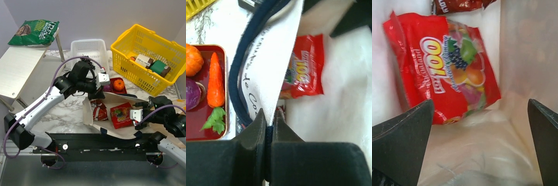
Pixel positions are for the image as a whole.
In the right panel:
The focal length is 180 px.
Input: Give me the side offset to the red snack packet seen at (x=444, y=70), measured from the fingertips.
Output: About 4.5cm left, I think.
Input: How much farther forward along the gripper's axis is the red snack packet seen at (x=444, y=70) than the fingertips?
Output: Around 7.2cm forward.
